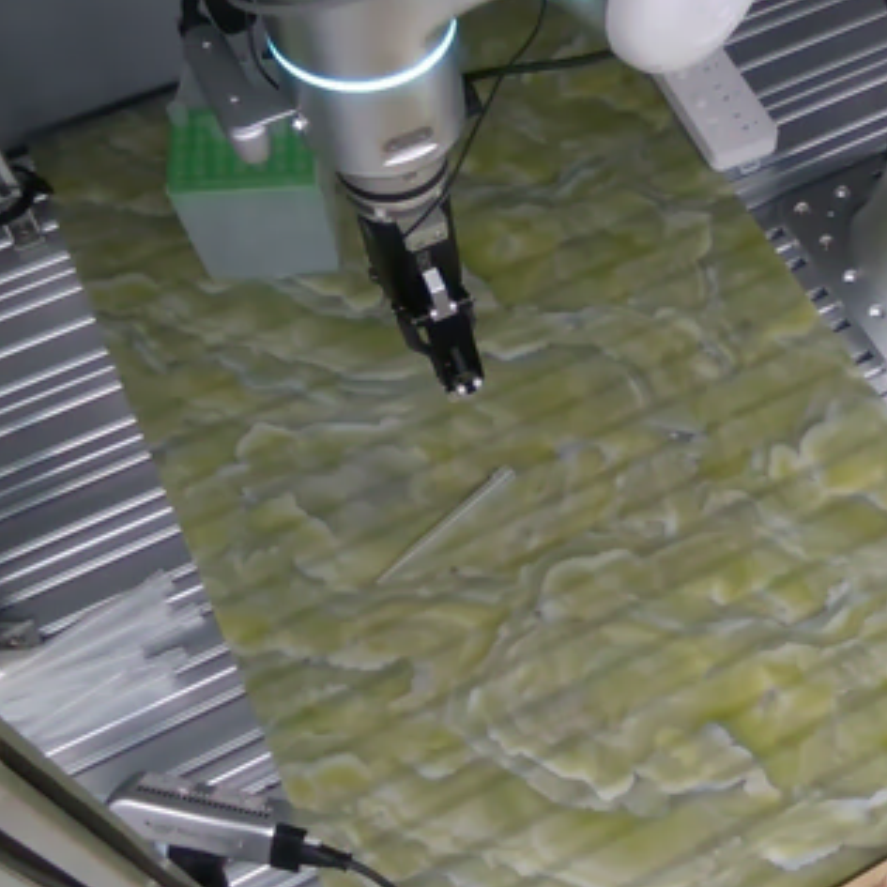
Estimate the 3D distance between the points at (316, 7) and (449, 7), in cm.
8.0
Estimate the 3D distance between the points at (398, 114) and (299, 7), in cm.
8.3
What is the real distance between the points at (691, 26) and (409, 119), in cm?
17.0
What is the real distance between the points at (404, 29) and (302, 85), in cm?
7.1
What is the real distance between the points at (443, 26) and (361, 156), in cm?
8.8
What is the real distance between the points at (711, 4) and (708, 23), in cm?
1.2
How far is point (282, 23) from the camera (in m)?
0.653
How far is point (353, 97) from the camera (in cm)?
68.9
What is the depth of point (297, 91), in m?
0.701
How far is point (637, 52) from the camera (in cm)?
63.8
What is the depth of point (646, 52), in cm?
63.7
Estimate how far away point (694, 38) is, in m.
0.645
